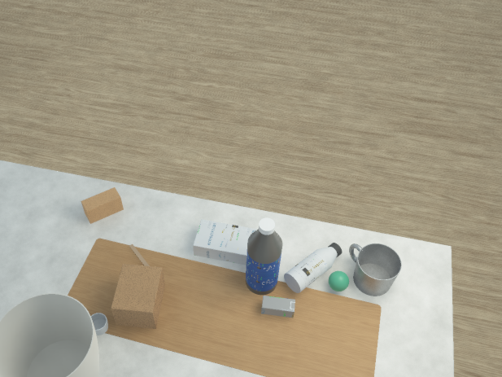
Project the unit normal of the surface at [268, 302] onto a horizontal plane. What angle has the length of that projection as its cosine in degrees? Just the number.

90

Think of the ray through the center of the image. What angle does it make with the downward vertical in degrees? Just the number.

40

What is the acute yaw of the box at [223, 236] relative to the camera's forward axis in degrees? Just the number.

82

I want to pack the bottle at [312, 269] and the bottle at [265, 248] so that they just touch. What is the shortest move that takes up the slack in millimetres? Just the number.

12

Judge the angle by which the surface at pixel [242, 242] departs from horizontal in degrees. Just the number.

0

